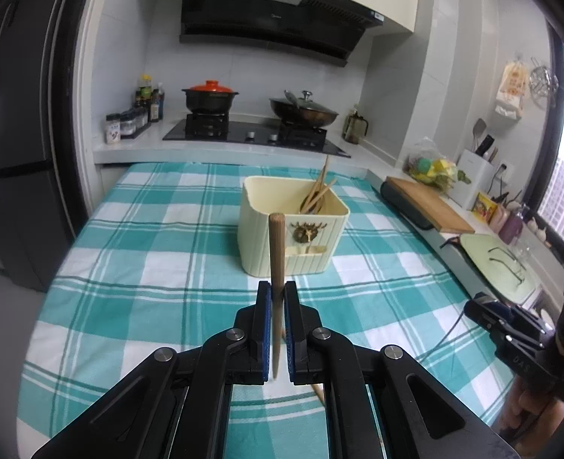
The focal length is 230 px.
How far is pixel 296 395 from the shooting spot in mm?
228

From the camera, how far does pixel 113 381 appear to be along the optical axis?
17.8cm

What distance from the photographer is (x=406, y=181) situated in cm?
77.6

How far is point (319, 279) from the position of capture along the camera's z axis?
0.405m

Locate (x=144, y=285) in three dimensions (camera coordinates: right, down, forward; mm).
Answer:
(-214, 87, 309)

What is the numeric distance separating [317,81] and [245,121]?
47.3 centimetres

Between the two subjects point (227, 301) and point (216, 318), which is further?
point (227, 301)

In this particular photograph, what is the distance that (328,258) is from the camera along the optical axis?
399mm

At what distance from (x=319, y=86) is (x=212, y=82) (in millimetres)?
641

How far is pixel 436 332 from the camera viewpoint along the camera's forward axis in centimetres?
33.0

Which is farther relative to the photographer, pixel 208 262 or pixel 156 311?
pixel 208 262

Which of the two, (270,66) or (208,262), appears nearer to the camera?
(208,262)

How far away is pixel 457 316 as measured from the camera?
1.193 feet

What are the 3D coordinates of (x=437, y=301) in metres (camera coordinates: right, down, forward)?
(0.331, 0.153, 0.397)

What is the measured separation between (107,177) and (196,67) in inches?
29.00

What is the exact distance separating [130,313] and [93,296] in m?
0.077

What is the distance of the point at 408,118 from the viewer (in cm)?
85.8
